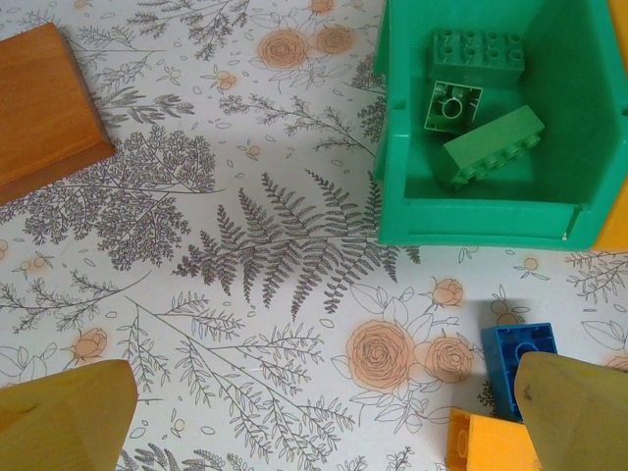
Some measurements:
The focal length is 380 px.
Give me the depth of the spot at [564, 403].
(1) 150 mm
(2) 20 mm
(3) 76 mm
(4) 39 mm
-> 3
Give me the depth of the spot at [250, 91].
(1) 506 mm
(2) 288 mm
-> 2
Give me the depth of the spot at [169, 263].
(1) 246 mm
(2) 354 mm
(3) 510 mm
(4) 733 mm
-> 1
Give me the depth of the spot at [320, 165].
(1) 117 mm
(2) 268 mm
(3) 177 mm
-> 2
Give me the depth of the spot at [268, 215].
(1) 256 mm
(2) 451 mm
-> 1
